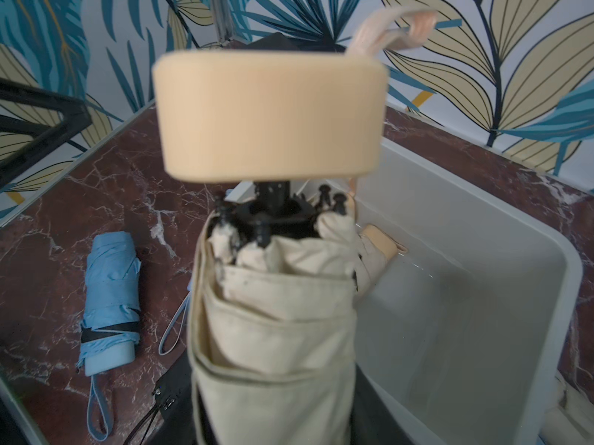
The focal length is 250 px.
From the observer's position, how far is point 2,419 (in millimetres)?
275

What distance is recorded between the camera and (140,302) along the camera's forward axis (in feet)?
1.138

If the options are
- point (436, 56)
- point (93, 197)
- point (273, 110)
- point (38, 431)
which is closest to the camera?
point (273, 110)

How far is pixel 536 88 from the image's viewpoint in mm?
416

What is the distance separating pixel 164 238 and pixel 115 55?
38.6 cm

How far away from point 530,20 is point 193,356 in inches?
21.57

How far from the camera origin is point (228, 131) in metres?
0.051

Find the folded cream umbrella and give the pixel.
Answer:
(274,320)

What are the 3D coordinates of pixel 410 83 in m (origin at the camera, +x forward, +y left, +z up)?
(0.509, -0.221, 0.255)

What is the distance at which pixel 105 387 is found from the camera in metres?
0.301

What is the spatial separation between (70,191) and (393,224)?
0.547 metres

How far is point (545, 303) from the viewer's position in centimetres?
23.1

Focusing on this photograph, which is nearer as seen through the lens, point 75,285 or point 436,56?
point 75,285

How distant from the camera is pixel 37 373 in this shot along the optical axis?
303 millimetres

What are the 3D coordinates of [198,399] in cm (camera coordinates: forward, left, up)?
(6.6, 2.7, -4.5)

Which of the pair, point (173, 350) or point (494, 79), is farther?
point (494, 79)

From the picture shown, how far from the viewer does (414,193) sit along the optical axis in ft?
0.991

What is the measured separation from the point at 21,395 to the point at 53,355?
4.8 centimetres
